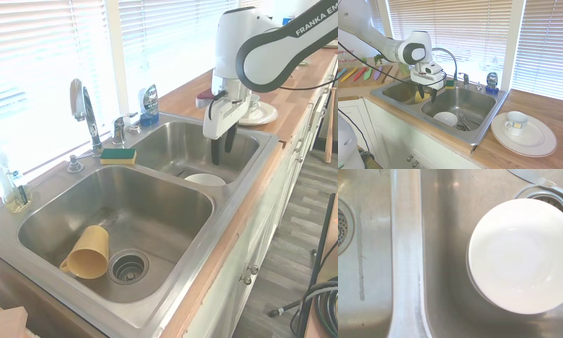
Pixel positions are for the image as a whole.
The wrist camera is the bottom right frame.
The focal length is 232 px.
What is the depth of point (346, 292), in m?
0.394
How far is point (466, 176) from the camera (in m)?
0.402
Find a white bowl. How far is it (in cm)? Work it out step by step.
Position in the image: (525, 255)
Edge pixels: (506, 310), (546, 203)
Apparent size = sqrt((546 - 506)^2 + (310 - 203)^2) = 114 px
Real size ≈ 14.8 cm
Distance = focal length * real size / apparent size = 232 * 14.8 / 114 = 30.1 cm
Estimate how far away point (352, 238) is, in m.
0.397
